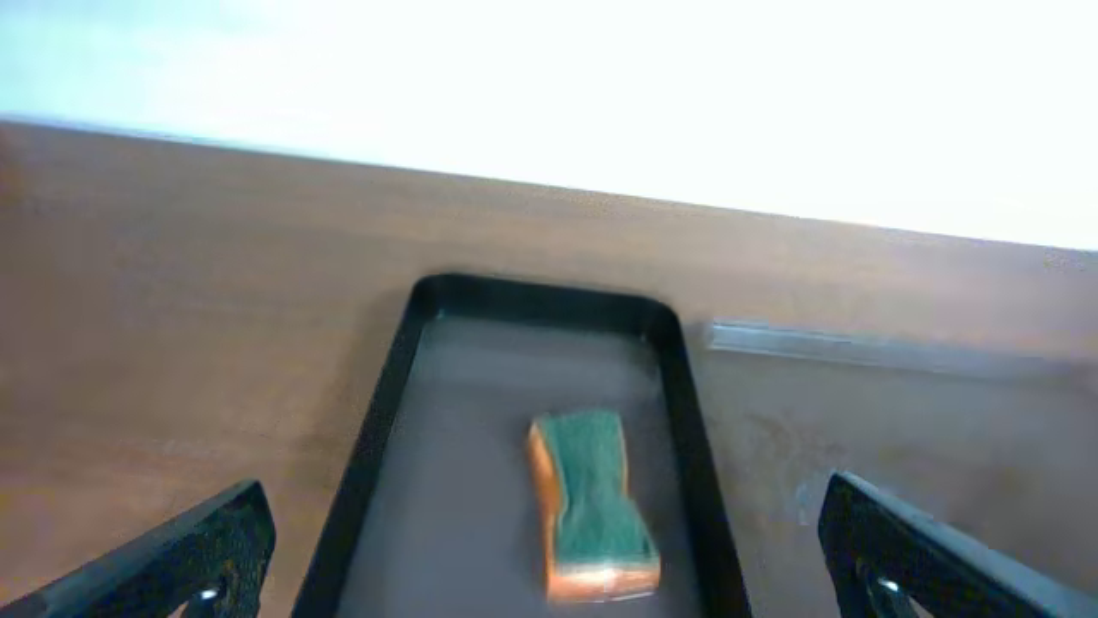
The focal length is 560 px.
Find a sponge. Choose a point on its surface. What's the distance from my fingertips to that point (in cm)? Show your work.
Where the fingertips would meet: pixel (545, 507), depth ~ 9.5 cm
Sponge: pixel (601, 548), depth ~ 25.8 cm
Ahead = object depth - fingertip depth = 25.8 - 9.5 = 16.3 cm
Right of the fingertips ~ 2.4 cm
Down from the fingertips ~ 7.7 cm
Total distance = sqrt(ahead**2 + right**2 + down**2) = sqrt(16.3**2 + 2.4**2 + 7.7**2) = 18.2 cm
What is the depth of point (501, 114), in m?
0.60
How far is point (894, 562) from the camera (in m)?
0.08
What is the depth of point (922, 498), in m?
0.34
